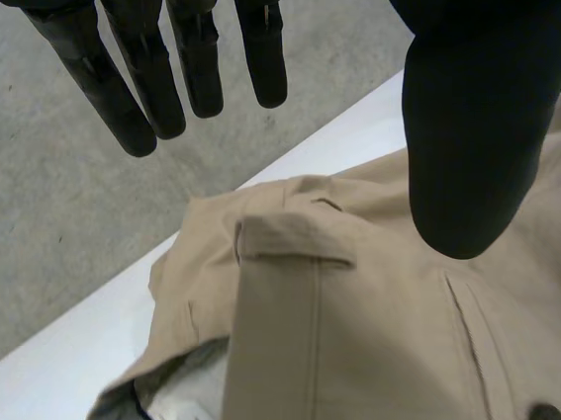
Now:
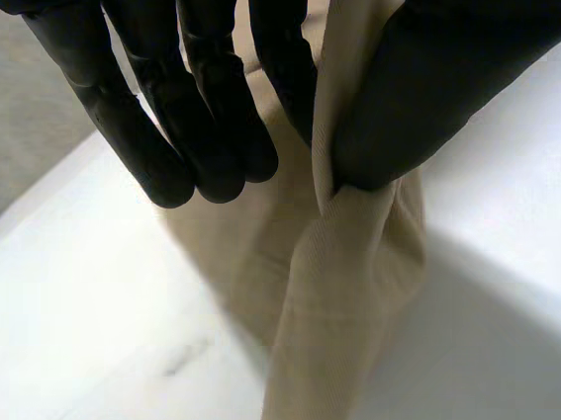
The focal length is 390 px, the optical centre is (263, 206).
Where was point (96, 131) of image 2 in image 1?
[37, 336]
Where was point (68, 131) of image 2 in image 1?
[4, 336]
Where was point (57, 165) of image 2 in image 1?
out of view
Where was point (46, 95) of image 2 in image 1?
out of view
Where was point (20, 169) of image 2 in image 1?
out of view
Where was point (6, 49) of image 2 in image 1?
out of view
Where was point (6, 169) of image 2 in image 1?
out of view
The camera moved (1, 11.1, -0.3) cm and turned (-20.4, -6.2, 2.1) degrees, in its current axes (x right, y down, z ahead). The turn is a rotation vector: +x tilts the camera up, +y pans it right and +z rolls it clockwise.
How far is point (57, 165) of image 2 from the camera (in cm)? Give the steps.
Match in image 1: out of view, so can't triangulate
Depth by eye ≈ 64.2 cm
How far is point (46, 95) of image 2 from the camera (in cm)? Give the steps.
Match in image 1: out of view, so can't triangulate
Depth by eye ≈ 60.8 cm
